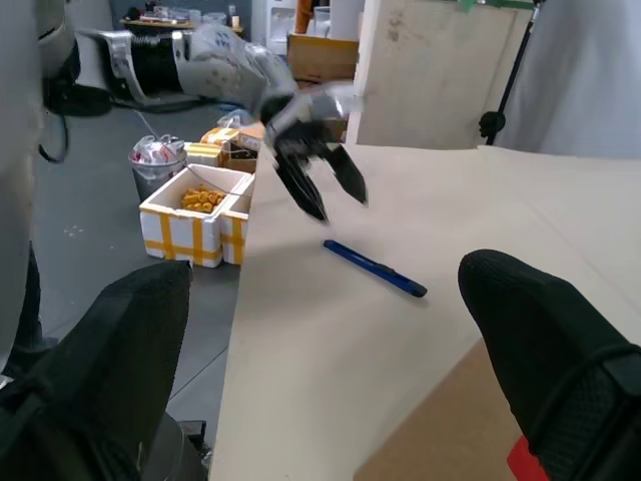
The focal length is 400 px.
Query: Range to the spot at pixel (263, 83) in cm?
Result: 36.9 centimetres
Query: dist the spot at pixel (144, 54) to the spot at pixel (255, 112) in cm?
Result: 10.6 centimetres
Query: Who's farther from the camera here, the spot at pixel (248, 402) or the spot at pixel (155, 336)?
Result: the spot at pixel (248, 402)
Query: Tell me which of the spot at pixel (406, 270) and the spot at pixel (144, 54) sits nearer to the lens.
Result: the spot at pixel (144, 54)
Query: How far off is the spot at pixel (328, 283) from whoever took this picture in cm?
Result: 39.1 centimetres
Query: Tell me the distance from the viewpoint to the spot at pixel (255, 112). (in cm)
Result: 37.9 centimetres
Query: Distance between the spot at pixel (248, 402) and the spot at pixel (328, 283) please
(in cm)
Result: 14.8 centimetres
